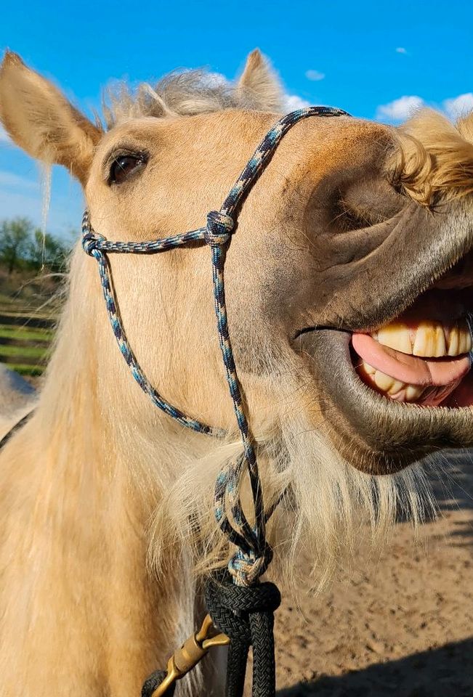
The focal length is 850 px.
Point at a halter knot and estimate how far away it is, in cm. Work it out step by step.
Pixel: (249, 565)
Edges: (232, 576), (272, 551)
Size in pixels = sqrt((272 - 232)**2 + (576 - 551)**2) = 47 px
True size ~ 4.0 cm
Distance = focal length * true size / size in pixels = 850 * 4.0 / 47 = 72.3 cm
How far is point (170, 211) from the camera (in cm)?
74.2
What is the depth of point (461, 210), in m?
0.603
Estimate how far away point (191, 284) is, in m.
0.723
